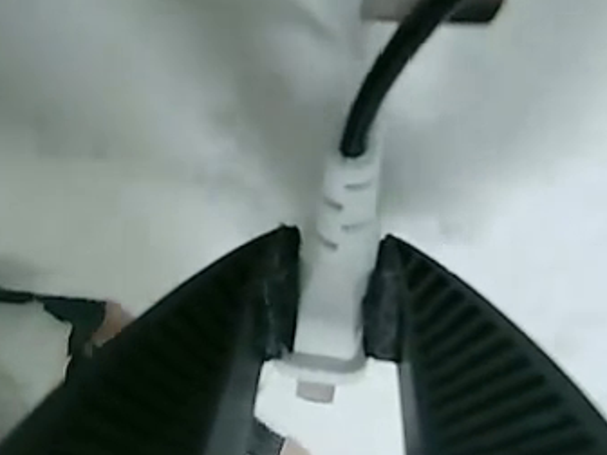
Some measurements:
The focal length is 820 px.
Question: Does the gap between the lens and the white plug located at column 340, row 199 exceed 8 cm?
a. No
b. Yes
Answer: b

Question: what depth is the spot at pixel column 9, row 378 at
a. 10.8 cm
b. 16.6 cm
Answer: b

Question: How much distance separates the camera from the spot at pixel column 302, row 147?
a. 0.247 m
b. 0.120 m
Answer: b

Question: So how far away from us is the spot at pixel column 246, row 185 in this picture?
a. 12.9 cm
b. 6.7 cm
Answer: a

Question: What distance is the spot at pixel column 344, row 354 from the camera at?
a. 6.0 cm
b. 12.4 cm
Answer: b

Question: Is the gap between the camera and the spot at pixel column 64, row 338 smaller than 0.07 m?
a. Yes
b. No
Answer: b

